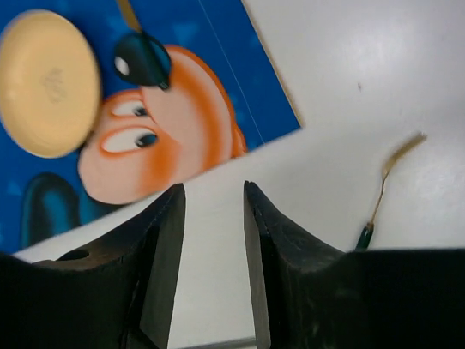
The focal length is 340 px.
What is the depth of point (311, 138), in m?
0.374
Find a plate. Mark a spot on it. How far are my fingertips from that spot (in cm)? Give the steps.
Where the fingertips would meet: pixel (213, 189), depth ≈ 14.9 cm
Plate: pixel (45, 76), depth ≈ 48.3 cm
Forward = object depth - fingertip depth = 48.3 - 14.9 = 33.4 cm
Right of the fingertips ≈ -25.3 cm
Down from the fingertips ≈ -11.8 cm
Total distance = sqrt(forward^2 + right^2 + down^2) = sqrt(33.4^2 + (-25.3)^2 + (-11.8)^2) = 43.5 cm
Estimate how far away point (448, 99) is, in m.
0.325
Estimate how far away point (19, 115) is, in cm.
50.7
